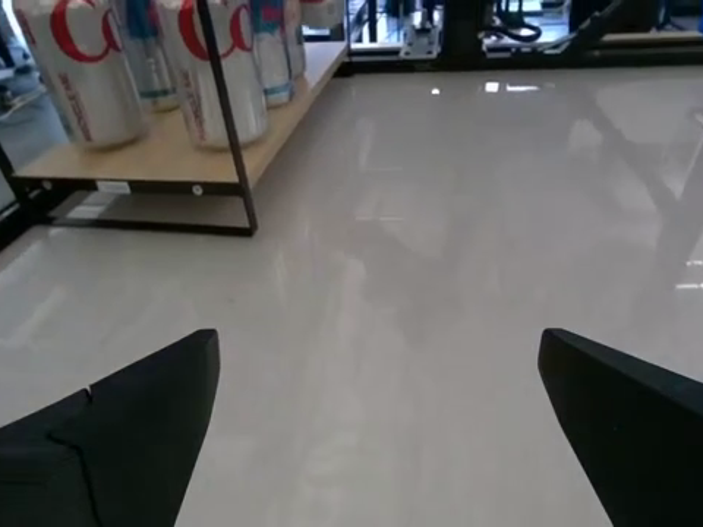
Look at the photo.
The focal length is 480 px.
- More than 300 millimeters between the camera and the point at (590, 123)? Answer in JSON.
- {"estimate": true}
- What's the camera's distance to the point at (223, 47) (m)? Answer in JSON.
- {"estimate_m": 0.324}
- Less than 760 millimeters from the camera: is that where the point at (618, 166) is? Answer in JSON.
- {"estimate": true}
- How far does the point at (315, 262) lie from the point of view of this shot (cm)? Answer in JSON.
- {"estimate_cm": 33.5}
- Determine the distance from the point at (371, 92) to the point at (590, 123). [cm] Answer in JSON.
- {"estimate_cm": 27.2}
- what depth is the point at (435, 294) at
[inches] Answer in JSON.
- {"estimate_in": 11.9}
